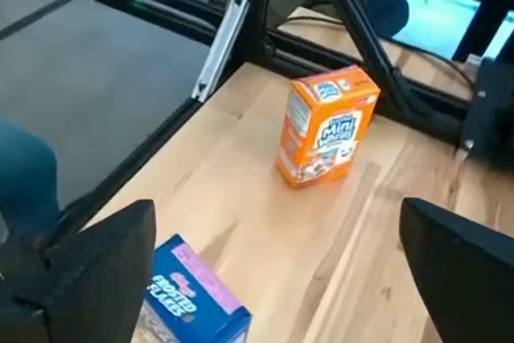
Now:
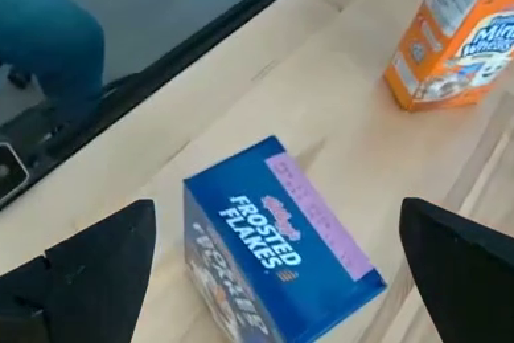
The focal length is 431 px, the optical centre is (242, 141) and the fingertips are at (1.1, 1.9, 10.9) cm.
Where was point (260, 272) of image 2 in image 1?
[172, 319]
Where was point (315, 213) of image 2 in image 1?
[204, 278]
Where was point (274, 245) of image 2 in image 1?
[179, 302]
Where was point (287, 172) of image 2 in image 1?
[185, 256]
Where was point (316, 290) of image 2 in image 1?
[207, 325]
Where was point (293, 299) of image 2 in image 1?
[193, 333]
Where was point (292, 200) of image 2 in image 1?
[190, 273]
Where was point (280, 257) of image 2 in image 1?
[184, 308]
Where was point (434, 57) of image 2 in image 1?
[300, 151]
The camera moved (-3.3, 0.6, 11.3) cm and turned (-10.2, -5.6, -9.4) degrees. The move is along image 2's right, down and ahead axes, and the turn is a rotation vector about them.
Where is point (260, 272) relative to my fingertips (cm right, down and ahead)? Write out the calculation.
In image 1: (172, 319)
Lens distortion: small
With the camera's turn undone = (172, 319) rotated by (10.2, 5.6, 9.4) degrees = (197, 224)
Disparity in x = 197 - 260 = -63 px
Pixels from centre = 197 - 242 = -45 px
Depth = (focal length × move right - pixels from centre × move ahead) / disparity = (431 × (-3.3) - (-45) × 11.3) / (-63) = (-1422.3 - (-508.5)) / (-63) = -913.8 / (-63) = 14.5 cm
Right of the camera = (x - centre x) × depth / focal length = (260 - 242) × 14.5 / 431 = 0.6 cm
Down from the camera = (y - centre y) × depth / focal length = (272 - 141) × 14.5 / 431 = 4.4 cm
From the fingertips = (right, down, depth) - fingertips = (0.6, 4.4, 14.5) - (1.1, 1.9, 10.9) = (-0.5, 2.5, 3.6) cm
Between the fingers? no
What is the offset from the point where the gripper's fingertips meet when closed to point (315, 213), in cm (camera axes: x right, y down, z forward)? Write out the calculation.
In image 1: (204, 278)
Lens distortion: small
With the camera's turn undone = (204, 278) rotated by (10.2, 5.6, 9.4) degrees = (232, 193)
Disparity in x = 232 - 315 = -83 px
Pixels from centre = 232 - 242 = -10 px
Depth = (focal length × move right - pixels from centre × move ahead) / disparity = (431 × (-3.3) - (-10) × 11.3) / (-83) = (-1422.3 - (-113)) / (-83) = -1309.3 / (-83) = 15.8 cm
Right of the camera = (x - centre x) × depth / focal length = (315 - 242) × 15.8 / 431 = 2.7 cm
Down from the camera = (y - centre y) × depth / focal length = (213 - 141) × 15.8 / 431 = 2.6 cm
From the fingertips = (right, down, depth) - fingertips = (2.7, 2.6, 15.8) - (1.1, 1.9, 10.9) = (1.6, 0.7, 4.9) cm
Between the fingers? no
